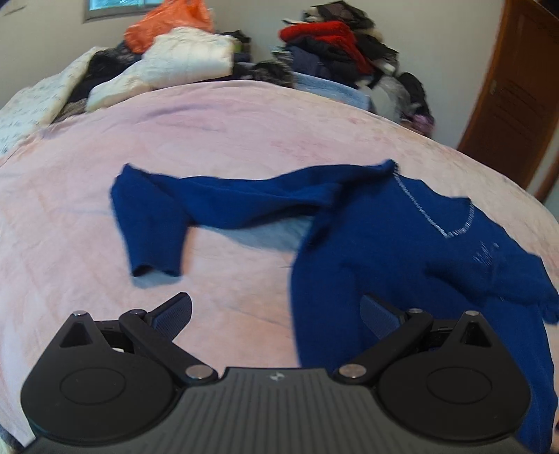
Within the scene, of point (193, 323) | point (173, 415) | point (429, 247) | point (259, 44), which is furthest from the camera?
point (259, 44)

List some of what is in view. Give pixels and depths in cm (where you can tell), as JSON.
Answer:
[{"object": "orange bag", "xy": [167, 24], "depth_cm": 68.5}, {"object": "dark blue sweater", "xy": [401, 258], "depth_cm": 26.0}, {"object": "pink bedspread", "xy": [209, 139], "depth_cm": 40.0}, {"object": "brown wooden door", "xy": [516, 97]}]

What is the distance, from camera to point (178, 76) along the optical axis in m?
0.630

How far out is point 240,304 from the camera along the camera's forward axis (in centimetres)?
20.7

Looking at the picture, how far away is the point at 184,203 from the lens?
26.0 centimetres

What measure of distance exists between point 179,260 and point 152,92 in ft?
2.002

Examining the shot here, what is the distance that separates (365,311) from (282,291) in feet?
0.351

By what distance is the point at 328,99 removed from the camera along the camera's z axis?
71.1cm

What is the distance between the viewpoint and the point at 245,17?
2.052 meters

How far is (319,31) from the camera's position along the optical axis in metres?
1.364

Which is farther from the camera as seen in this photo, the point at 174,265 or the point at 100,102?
the point at 100,102

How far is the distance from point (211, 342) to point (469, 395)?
17.5cm

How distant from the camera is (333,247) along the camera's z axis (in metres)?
0.259

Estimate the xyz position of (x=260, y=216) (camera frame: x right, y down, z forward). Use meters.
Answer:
(-0.019, -0.016, 0.283)

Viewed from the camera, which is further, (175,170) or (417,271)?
(175,170)

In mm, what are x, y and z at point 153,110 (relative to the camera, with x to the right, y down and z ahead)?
(-269, -258, 469)

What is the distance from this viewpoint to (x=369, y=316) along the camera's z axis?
0.395 feet

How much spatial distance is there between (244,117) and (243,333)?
0.432m
